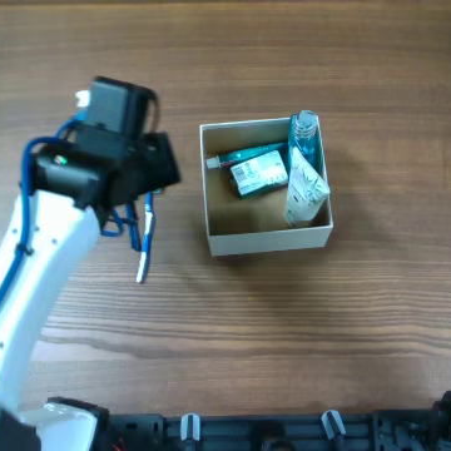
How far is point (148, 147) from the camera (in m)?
0.681
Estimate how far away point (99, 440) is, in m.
0.692
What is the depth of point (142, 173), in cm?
64.8
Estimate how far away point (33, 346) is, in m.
0.460
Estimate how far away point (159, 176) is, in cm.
68.6
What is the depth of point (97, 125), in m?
0.556
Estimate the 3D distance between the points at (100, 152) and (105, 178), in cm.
5.6
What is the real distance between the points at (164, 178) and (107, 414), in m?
0.300
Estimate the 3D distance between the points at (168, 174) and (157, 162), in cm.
2.0
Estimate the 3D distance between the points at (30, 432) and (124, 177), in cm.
23.4
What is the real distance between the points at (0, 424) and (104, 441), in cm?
33.4
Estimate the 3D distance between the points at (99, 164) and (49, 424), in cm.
26.2
